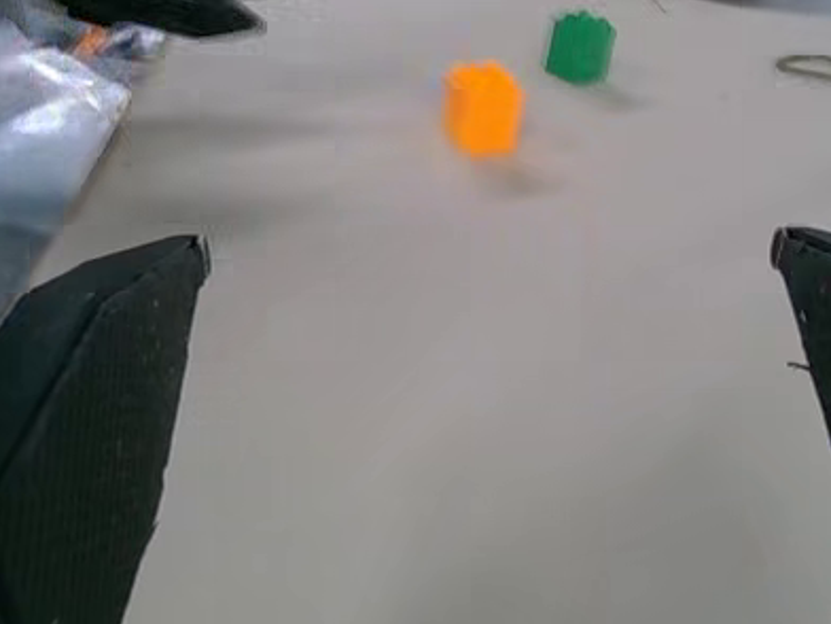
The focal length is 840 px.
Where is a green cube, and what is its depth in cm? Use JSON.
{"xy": [581, 41], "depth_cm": 56.9}
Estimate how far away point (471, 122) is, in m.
0.452
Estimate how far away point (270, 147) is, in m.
0.440
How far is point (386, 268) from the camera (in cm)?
35.8
